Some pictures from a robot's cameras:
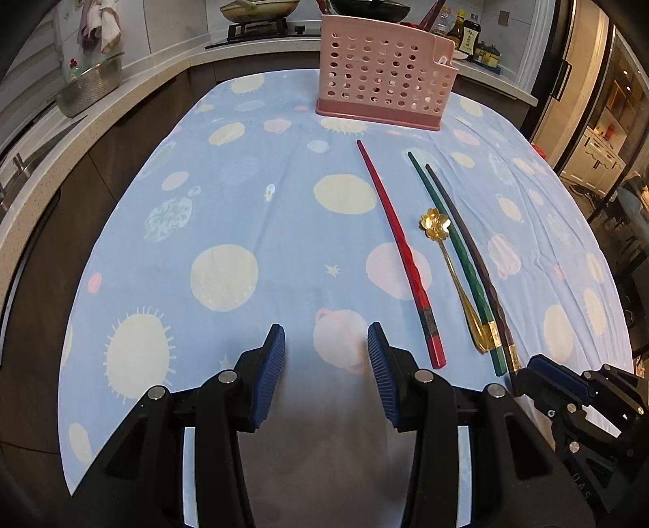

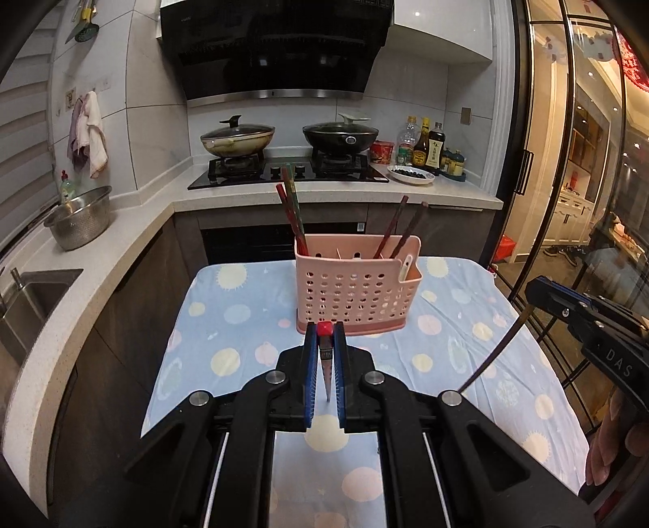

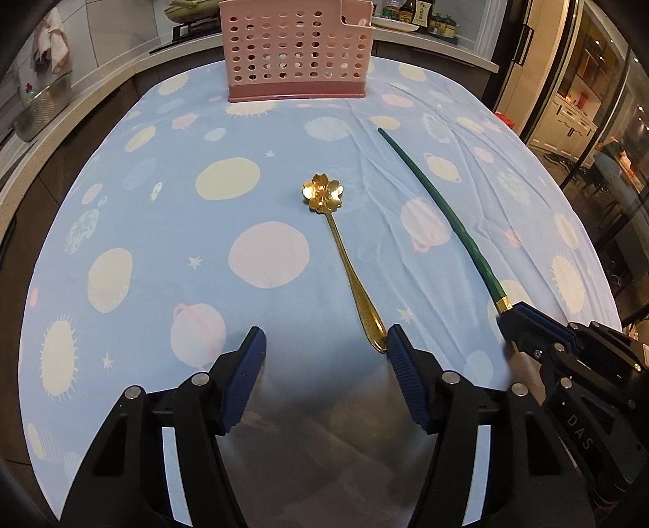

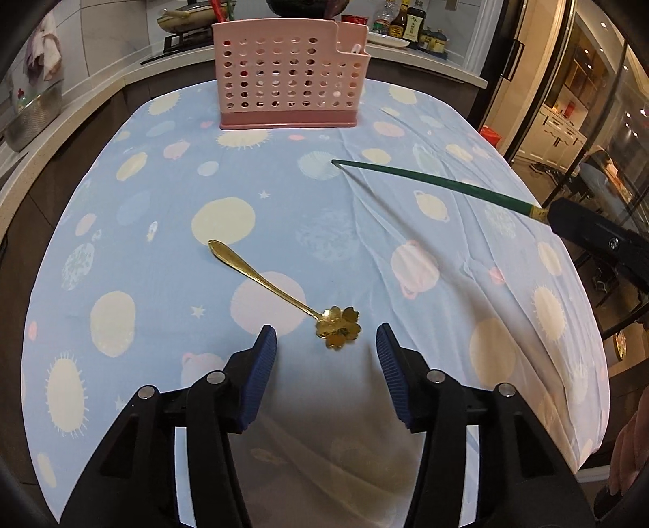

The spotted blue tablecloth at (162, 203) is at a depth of 7.6in.
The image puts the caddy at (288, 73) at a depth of 8.8in.
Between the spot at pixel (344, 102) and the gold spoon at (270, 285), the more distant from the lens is the spot at pixel (344, 102).
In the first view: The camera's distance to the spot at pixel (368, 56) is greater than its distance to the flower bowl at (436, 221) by 1.3in.
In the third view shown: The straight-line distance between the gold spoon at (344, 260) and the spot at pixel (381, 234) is 1.3in.
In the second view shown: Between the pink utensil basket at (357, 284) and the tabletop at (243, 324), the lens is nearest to the pink utensil basket.
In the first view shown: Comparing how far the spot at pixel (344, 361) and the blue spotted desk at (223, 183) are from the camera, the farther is the blue spotted desk at (223, 183).
